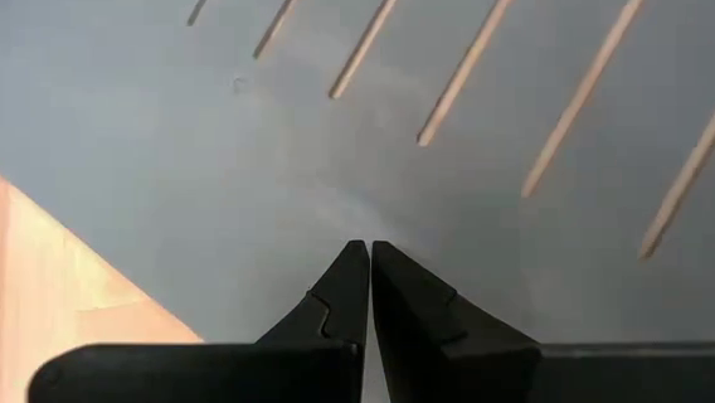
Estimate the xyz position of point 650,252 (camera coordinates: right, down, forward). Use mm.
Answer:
(77, 13, 112)

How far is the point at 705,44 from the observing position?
0.114 m

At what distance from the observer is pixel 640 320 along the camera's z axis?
0.110 meters

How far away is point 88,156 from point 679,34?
0.645 feet

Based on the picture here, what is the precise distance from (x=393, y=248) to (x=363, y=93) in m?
0.056

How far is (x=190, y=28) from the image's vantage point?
0.479ft

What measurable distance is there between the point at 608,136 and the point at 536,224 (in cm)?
3.1

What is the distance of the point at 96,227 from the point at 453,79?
13.6cm

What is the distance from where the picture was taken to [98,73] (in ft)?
0.503

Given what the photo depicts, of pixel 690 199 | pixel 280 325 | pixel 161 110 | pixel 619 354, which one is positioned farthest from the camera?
pixel 161 110

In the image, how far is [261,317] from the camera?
13.0 cm

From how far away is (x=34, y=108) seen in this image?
6.25 inches

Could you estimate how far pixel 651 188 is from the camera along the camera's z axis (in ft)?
0.372

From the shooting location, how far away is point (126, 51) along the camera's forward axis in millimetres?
152

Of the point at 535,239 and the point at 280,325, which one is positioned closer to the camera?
the point at 280,325

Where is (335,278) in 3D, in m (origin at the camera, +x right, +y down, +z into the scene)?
(-0.004, 0.015, 0.081)

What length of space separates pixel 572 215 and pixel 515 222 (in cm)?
1.5

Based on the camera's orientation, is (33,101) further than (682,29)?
Yes

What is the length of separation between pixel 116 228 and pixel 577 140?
155mm

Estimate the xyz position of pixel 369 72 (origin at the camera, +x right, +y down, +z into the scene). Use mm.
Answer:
(4, -41, 131)

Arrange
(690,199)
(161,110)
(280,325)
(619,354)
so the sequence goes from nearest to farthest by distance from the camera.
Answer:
(619,354) → (280,325) → (690,199) → (161,110)

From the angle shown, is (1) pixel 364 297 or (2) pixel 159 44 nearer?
(1) pixel 364 297

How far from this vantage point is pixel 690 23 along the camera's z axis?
0.377 feet
